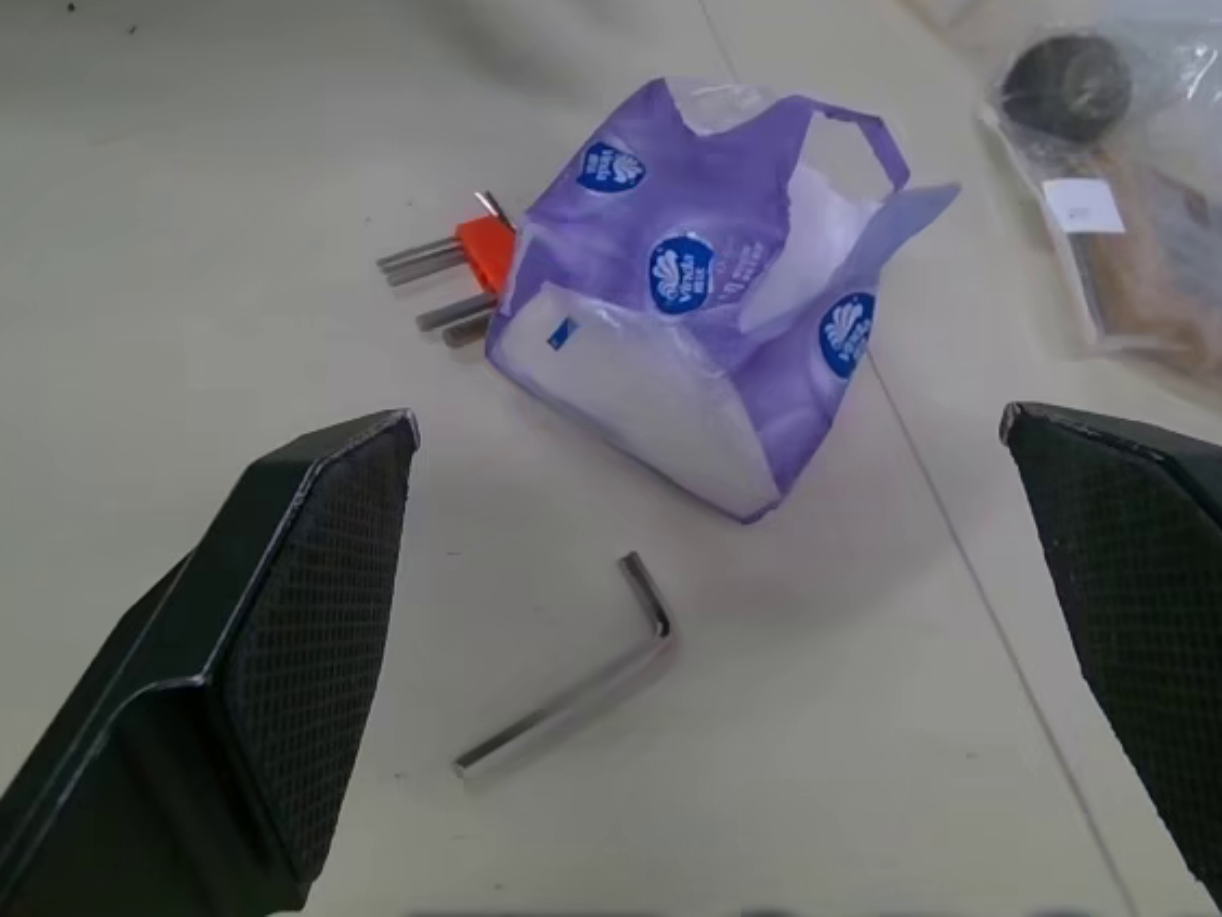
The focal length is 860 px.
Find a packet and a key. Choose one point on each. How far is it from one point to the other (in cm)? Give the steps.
Packet: at (711, 321), depth ≈ 21.8 cm
Key: at (570, 696), depth ≈ 20.4 cm
Difference across the image ≈ 9.7 cm
Depth difference = 21.8 - 20.4 = 1.4 cm
Total distance = sqrt(difference across the image^2 + depth difference^2) = sqrt(9.7^2 + 1.4^2) = 9.8 cm
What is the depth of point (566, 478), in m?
0.24
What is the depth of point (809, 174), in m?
0.26
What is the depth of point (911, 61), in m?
0.47
